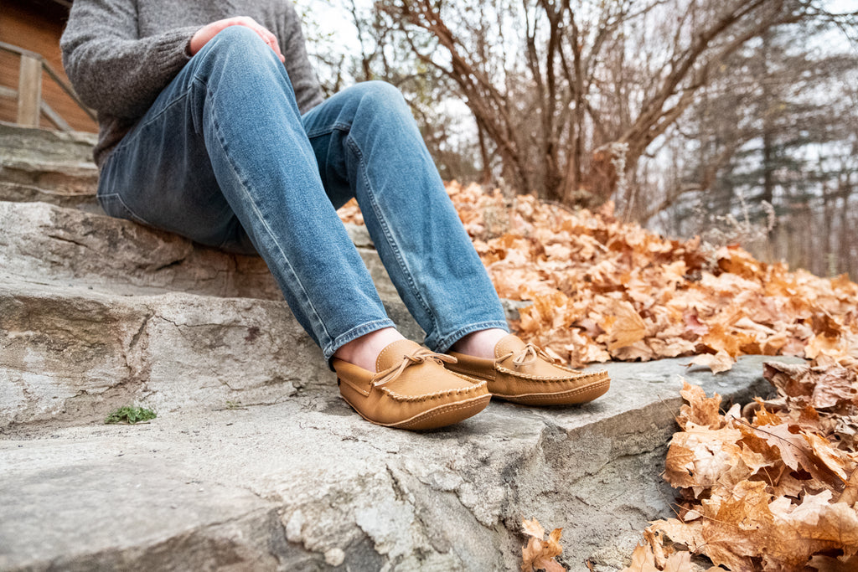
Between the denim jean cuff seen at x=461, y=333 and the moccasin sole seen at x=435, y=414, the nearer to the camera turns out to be the moccasin sole.
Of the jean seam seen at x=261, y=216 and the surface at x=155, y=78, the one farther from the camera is the surface at x=155, y=78.
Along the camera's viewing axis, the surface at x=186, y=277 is 55.1 inches out.
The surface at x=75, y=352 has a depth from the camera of 39.5 inches.
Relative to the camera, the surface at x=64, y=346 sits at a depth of 39.2 inches.
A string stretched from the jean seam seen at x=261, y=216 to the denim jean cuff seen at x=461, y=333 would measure 15.7 inches.
